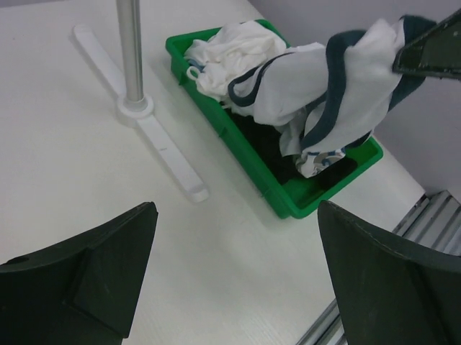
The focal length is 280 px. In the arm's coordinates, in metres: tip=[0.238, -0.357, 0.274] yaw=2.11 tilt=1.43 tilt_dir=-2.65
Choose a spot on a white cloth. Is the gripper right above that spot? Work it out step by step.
White cloth: at (240, 47)
Going straight down, the gripper lands at: (173, 288)
Error right in the image ~ 0.054 m
Error up in the image ~ 0.365 m
Image right, in the arm's axes = (cos(yaw), sin(yaw)) = (cos(2.11), sin(2.11)) = (-0.513, 0.858)
Image up, in the arm's axes = (-sin(yaw), cos(yaw)) = (-0.858, -0.513)
Move = error right * image right + error up * image up = 0.054 * (-0.513, 0.858) + 0.365 * (-0.858, -0.513) = (-0.341, -0.141) m
New position = tip + move = (0.238, -0.357) + (-0.341, -0.141) = (-0.103, -0.498) m
Distance to move = sqrt((-0.341)**2 + (-0.141)**2) = 0.369 m
Lined up (within 0.02 m)? 0.369 >= 0.02, so no
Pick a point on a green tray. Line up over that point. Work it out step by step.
Green tray: at (290, 203)
Going straight down, the gripper lands at: (173, 288)
Error right in the image ~ 0.142 m
Error up in the image ~ 0.111 m
Image right, in the arm's axes = (cos(yaw), sin(yaw)) = (cos(2.11), sin(2.11)) = (-0.513, 0.858)
Image up, in the arm's axes = (-sin(yaw), cos(yaw)) = (-0.858, -0.513)
Move = error right * image right + error up * image up = 0.142 * (-0.513, 0.858) + 0.111 * (-0.858, -0.513) = (-0.168, 0.065) m
New position = tip + move = (0.238, -0.357) + (-0.168, 0.065) = (0.070, -0.292) m
Distance to move = sqrt((-0.168)**2 + 0.065**2) = 0.180 m
Lined up to begin with (within 0.02 m)? 0.180 >= 0.02, so no
